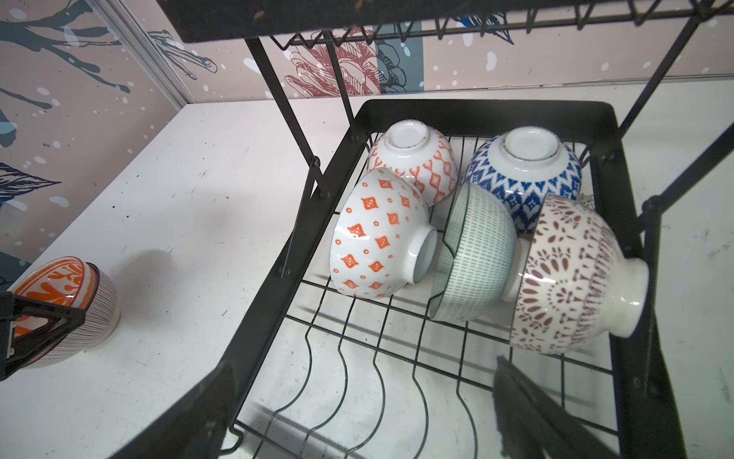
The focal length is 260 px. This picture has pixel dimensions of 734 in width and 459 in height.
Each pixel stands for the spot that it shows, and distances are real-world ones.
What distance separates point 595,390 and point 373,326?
7.28 inches

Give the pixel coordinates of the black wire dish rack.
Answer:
[476, 107]

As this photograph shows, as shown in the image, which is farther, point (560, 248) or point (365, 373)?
point (365, 373)

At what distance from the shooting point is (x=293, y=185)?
410 millimetres

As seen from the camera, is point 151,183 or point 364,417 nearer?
point 364,417

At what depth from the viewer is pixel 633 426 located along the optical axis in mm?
165

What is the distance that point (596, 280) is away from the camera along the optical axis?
5.80 inches

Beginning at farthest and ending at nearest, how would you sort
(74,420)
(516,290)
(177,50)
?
(177,50) → (74,420) → (516,290)

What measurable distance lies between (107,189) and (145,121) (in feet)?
0.667

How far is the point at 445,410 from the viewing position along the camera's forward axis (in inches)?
8.46

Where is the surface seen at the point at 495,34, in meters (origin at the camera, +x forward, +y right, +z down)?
(0.408, 0.207, -0.285)

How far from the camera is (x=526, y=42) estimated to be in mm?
402

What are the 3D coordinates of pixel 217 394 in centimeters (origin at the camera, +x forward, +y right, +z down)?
(8.3, -4.8, 5.1)

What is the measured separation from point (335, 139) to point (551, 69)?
368 millimetres

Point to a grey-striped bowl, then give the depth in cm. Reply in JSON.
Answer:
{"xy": [101, 314], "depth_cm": 29.8}

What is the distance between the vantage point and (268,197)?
406 millimetres

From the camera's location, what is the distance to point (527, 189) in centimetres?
23.6

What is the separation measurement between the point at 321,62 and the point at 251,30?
0.479m

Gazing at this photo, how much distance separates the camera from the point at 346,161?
0.338 m
